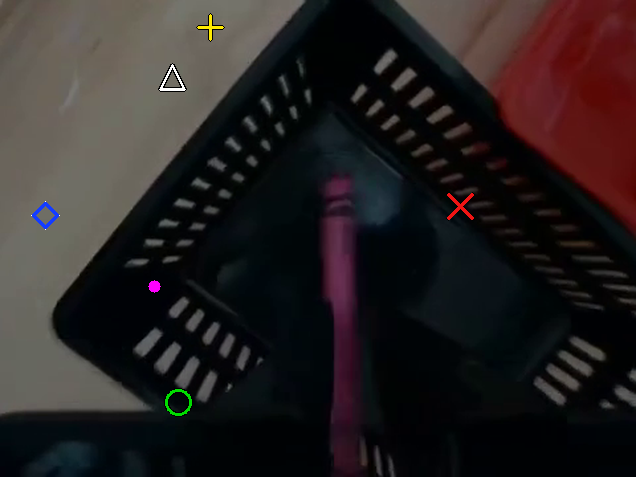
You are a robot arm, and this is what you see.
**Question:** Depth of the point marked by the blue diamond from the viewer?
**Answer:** 15.2 centimeters

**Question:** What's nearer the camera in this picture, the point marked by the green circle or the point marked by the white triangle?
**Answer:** The point marked by the green circle

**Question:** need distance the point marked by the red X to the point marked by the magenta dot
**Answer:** 10.7 centimeters

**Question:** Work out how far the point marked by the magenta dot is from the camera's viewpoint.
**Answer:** 13.4 centimeters

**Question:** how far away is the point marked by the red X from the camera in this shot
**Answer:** 15.3 centimeters

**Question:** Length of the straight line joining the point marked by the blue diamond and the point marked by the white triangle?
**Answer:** 6.7 centimeters

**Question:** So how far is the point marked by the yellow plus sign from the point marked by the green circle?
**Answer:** 12.3 centimeters

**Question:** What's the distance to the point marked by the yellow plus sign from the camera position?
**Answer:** 15.0 centimeters

